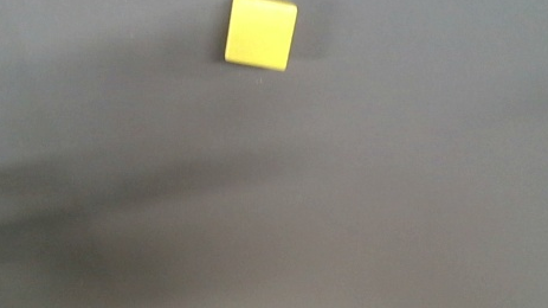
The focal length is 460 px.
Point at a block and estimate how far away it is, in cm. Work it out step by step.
Location: (260, 31)
Opposite edges: (227, 25), (292, 39)
Size in the image = sqrt((292 - 227)^2 + (39 - 25)^2) = 66 px
Physical size ≈ 5.3 cm
Distance = focal length * physical size / size in the image = 460 * 5.3 / 66 = 36.9 cm
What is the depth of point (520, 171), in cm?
46.0
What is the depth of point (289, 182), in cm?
46.4
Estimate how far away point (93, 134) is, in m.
0.44
